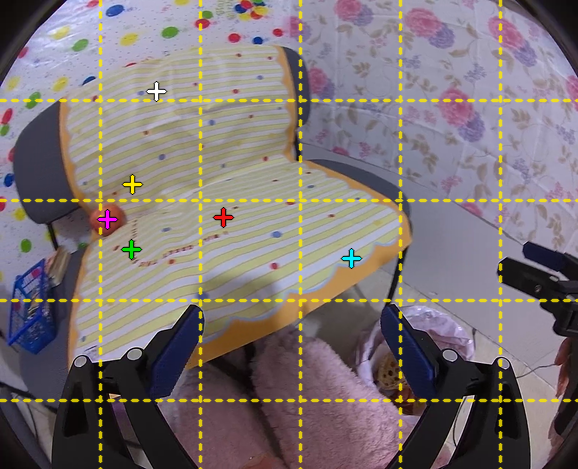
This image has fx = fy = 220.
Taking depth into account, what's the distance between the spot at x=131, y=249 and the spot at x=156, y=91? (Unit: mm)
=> 329
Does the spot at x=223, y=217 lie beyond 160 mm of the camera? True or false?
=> true
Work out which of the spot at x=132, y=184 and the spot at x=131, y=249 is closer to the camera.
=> spot at x=131, y=249
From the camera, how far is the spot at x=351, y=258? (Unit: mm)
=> 302
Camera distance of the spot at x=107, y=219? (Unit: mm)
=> 345
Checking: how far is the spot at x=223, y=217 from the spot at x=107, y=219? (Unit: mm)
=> 270
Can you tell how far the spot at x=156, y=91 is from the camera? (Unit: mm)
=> 316
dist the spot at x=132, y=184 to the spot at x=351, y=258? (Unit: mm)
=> 462
